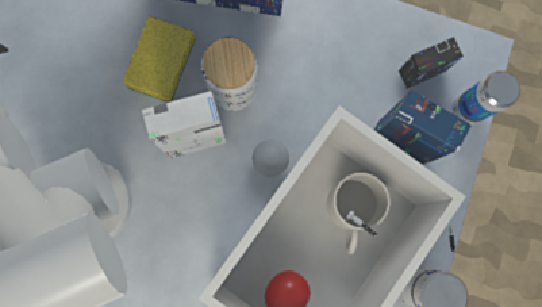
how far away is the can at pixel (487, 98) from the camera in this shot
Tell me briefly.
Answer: In camera coordinates, the can at pixel (487, 98) has a depth of 76.7 cm.
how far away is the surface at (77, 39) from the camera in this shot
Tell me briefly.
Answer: In camera coordinates, the surface at (77, 39) has a depth of 89.9 cm.
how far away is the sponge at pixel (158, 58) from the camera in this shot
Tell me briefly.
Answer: In camera coordinates, the sponge at pixel (158, 58) has a depth of 86.3 cm.
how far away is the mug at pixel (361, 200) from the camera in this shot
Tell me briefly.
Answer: In camera coordinates, the mug at pixel (361, 200) has a depth of 86.6 cm.
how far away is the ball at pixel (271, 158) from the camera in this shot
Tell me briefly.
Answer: In camera coordinates, the ball at pixel (271, 158) has a depth of 82.2 cm.
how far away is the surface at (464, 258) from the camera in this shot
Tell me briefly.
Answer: In camera coordinates, the surface at (464, 258) has a depth of 150.3 cm.
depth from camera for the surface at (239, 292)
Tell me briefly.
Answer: In camera coordinates, the surface at (239, 292) has a depth of 84.5 cm.
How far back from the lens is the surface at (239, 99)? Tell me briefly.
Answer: Measured from the camera, the surface at (239, 99) is 81.9 cm away.
